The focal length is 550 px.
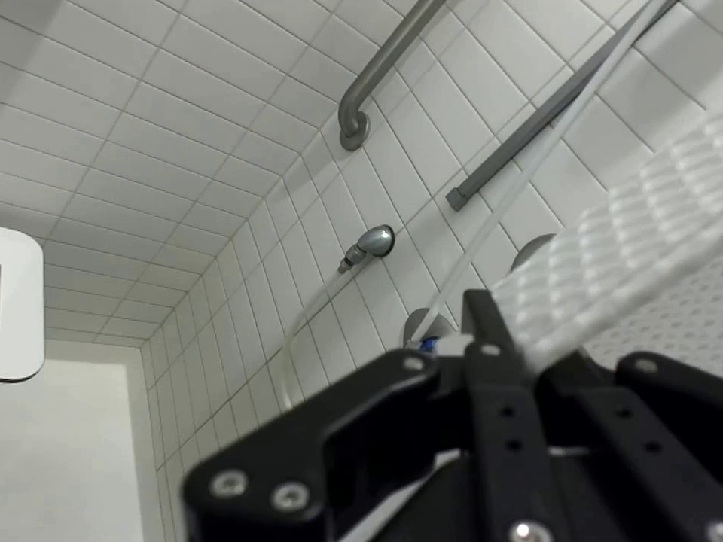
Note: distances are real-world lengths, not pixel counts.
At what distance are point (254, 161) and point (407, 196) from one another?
473 mm

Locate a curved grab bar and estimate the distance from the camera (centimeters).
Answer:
(385, 66), 111.4 centimeters

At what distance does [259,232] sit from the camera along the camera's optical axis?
4.730ft

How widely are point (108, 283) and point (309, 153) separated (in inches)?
26.66

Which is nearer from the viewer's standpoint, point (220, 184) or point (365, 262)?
point (365, 262)

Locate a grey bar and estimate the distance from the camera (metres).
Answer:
(507, 153), 0.871 metres

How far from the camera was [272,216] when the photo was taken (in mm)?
1408

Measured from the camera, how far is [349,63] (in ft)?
3.977

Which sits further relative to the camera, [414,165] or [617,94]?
[414,165]

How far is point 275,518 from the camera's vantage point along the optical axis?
0.086m

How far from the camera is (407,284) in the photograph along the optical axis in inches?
39.86

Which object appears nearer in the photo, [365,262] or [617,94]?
[617,94]

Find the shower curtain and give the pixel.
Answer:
(709, 192)

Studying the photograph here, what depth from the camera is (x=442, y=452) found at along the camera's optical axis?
0.424 ft

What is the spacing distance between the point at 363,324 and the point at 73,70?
2.376 feet

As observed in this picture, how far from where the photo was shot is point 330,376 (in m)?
1.125

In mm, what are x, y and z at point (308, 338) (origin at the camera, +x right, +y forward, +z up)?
(-113, 1197, -145)

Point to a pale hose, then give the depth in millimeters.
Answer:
[532,171], 834 millimeters

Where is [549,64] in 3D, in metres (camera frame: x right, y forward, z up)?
(0.305, 0.879, 0.336)

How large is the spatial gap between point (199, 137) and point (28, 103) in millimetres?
321

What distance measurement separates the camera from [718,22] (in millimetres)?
701
